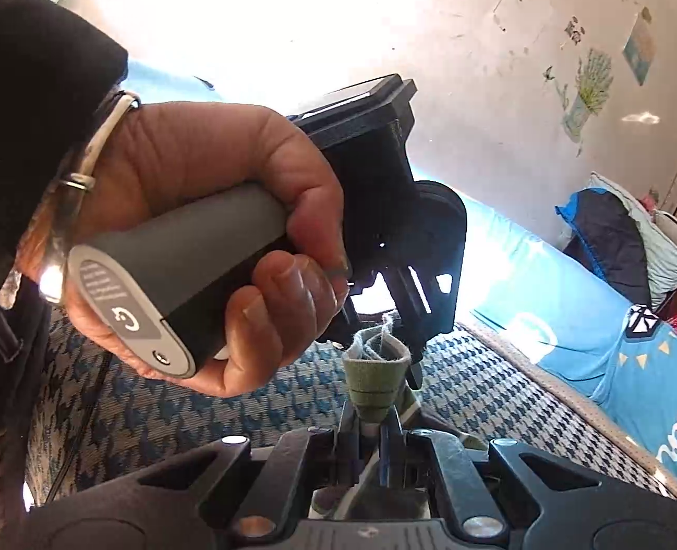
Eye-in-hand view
distance between the cream wall at (x=496, y=89) and point (x=59, y=368) = 134 cm
more distant of point (x=353, y=72) / point (x=642, y=361) = point (x=353, y=72)
front-most of point (x=128, y=454), the cream wall at (x=496, y=89) = point (x=128, y=454)
point (x=212, y=45) → point (x=460, y=73) length = 72 cm
